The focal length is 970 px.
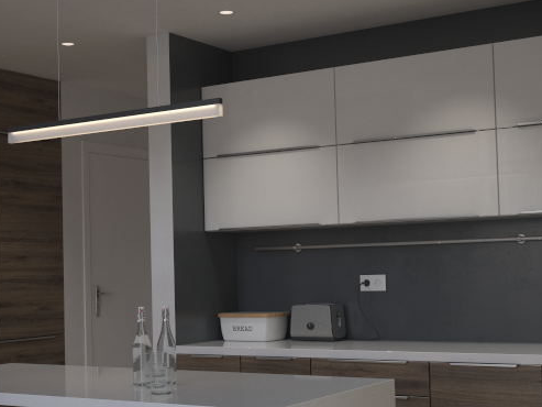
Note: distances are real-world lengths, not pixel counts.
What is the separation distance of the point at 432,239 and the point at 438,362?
86 cm

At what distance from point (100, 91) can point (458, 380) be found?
3.52 m

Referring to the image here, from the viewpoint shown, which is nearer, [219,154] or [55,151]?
[219,154]

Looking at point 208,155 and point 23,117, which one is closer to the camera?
point 208,155

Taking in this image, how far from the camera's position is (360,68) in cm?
488

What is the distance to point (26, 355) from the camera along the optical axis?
5.97 metres

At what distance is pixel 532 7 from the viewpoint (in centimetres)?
476

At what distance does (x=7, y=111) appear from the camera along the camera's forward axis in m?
5.95

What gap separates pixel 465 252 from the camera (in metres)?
4.88

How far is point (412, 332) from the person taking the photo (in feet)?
16.4

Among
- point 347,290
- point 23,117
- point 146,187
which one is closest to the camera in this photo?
point 347,290

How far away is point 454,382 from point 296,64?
206cm

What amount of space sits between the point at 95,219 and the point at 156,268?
157 cm

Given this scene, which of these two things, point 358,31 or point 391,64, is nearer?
point 391,64

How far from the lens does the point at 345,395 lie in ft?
9.87

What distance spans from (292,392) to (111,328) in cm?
381

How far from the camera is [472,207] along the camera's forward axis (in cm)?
454

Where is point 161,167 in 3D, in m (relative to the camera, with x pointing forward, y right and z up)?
(5.15, -0.58, 0.19)

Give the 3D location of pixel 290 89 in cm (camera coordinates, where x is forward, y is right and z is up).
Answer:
(508, 10, 59)

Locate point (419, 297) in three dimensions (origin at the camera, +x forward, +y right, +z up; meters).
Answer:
(4.99, 0.76, -0.48)

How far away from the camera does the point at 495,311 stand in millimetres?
4786

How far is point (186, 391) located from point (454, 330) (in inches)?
84.1

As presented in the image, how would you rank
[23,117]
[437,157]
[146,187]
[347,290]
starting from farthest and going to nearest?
[146,187], [23,117], [347,290], [437,157]
